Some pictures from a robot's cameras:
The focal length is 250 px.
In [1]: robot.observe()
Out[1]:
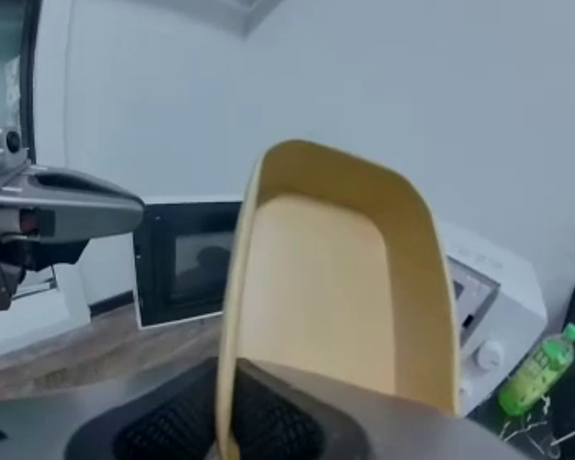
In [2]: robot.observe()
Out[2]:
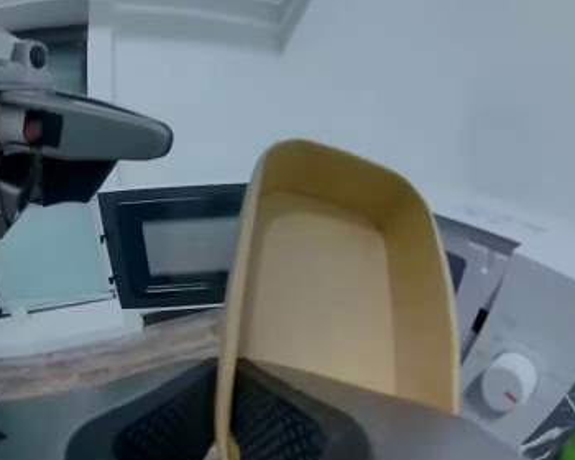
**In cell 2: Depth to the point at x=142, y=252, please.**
38.7cm

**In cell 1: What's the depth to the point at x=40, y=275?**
95.2cm

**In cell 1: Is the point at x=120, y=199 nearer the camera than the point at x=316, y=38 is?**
yes

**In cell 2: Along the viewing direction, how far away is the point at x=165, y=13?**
88.8cm

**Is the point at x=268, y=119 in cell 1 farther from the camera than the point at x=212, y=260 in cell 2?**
yes

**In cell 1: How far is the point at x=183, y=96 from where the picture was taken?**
105.0cm

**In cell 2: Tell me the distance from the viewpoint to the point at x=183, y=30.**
96.6cm

